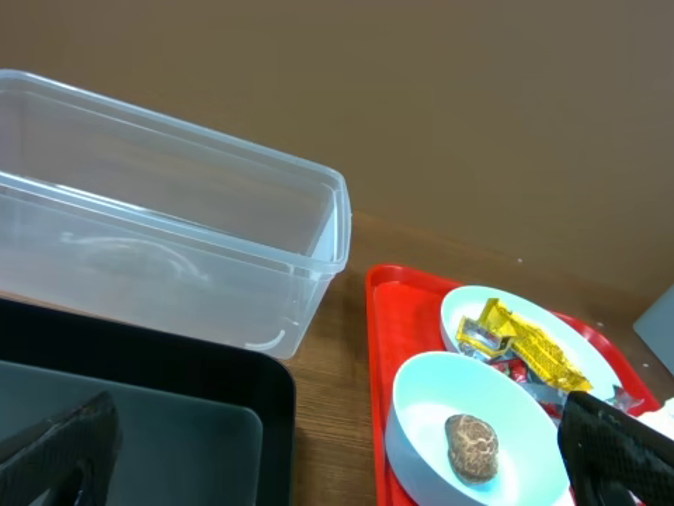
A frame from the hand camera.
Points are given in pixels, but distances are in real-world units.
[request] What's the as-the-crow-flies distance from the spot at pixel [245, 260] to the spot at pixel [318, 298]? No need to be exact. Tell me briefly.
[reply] Straight line: 6 cm.
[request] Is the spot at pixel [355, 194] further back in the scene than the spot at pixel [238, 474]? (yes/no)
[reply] yes
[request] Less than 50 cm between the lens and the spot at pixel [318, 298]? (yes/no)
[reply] yes
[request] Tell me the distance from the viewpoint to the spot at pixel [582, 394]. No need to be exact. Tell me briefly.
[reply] The spot at pixel [582, 394] sits about 9 cm away.
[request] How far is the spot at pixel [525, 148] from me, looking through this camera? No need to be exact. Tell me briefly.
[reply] 59 cm.
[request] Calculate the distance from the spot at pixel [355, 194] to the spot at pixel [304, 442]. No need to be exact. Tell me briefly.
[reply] Straight line: 39 cm.
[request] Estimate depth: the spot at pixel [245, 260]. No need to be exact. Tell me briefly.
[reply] I'd say 28 cm.
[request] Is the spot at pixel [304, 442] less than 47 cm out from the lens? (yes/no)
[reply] yes
